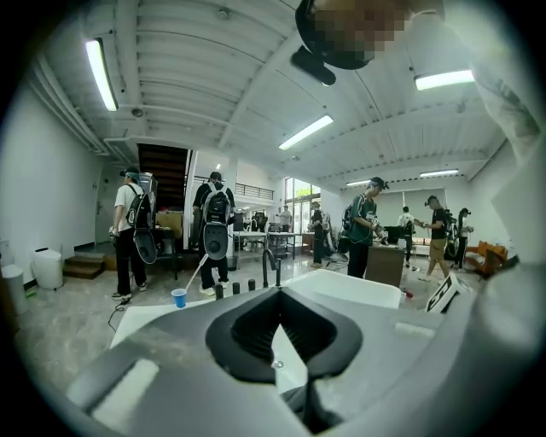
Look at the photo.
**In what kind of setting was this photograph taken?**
It was taken in a large indoor room with white walls and a grey floor.

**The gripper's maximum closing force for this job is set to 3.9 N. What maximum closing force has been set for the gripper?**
The maximum closing force has been set to 3.9 N.

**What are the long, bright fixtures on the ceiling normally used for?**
Lighting the room

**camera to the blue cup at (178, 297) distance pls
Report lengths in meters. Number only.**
0.48

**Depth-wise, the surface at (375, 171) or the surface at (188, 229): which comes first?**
surface at (188, 229)

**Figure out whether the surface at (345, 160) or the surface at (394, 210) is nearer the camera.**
surface at (345, 160)

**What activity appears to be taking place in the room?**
Several people wearing caps and backpack-like equipment appear to be standing and working at various spots in the room.

